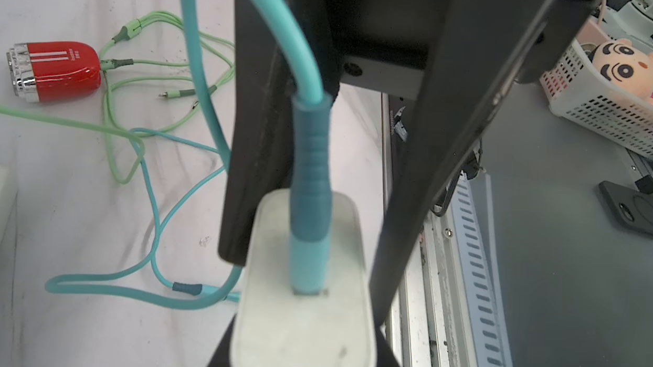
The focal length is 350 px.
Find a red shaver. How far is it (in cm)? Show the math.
Pixel: (54, 73)
Edges: (52, 41), (56, 101)
Span in the image = sqrt((56 - 52)^2 + (101 - 41)^2) = 60 px
Actual span ≈ 5.3 cm
Depth = focal length * actual span / span in the image = 350 * 5.3 / 60 = 30.9 cm
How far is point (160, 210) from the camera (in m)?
0.310
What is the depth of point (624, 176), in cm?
63.2
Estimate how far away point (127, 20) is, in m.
0.428
